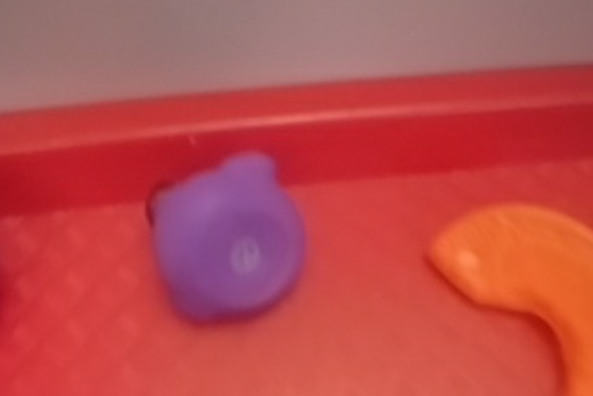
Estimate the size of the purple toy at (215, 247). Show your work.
Physical span ≈ 3.1 cm
Edge pixels: (159, 273), (298, 211)
Span in the image = sqrt((298 - 159)^2 + (273 - 211)^2) = 152 px
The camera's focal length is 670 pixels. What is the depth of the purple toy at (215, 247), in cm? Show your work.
Distance = focal length * physical span / span in the image = 670 * 3.1 / 152 = 13.7 cm
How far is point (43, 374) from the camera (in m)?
0.138
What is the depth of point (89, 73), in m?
0.146
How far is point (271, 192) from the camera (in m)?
0.137
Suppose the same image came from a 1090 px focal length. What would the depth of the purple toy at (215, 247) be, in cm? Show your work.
Distance = focal length * physical span / span in the image = 1090 * 3.1 / 152 = 22.2 cm
